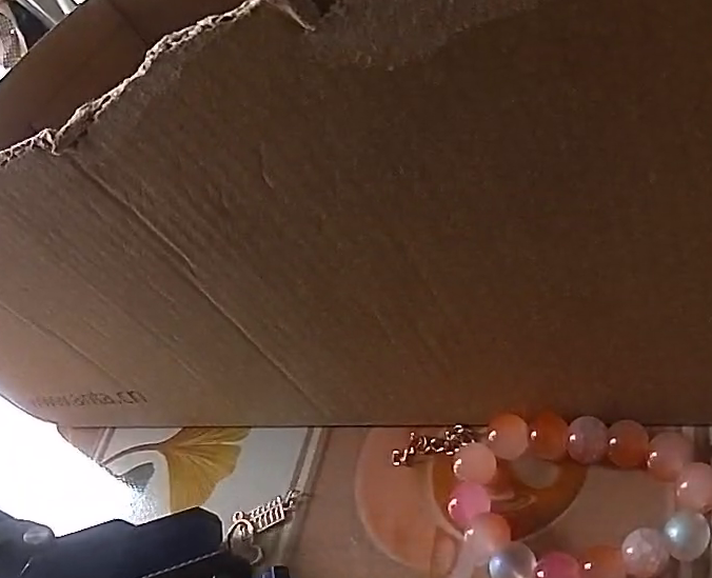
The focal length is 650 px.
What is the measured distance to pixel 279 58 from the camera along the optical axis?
0.298 ft

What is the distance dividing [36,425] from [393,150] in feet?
0.792

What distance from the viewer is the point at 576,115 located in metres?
0.086

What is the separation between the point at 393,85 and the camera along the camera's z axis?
91 millimetres

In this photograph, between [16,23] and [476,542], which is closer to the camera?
[476,542]

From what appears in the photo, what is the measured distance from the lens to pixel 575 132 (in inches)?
3.50

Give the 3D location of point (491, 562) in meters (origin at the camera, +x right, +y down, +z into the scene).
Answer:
(0.031, 0.057, 0.128)

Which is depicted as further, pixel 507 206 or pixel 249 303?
pixel 249 303

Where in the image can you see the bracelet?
[588, 505]

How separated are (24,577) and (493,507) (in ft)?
0.377

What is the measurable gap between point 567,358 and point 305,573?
83 mm

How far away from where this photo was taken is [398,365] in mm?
147

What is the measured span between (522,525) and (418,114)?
9.0cm

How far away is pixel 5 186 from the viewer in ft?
0.415

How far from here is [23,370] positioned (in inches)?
8.23

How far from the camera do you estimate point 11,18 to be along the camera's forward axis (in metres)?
1.836

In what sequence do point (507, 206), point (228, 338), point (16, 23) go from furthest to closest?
point (16, 23) > point (228, 338) > point (507, 206)

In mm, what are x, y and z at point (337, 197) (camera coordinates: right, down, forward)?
(-3, -16, 112)
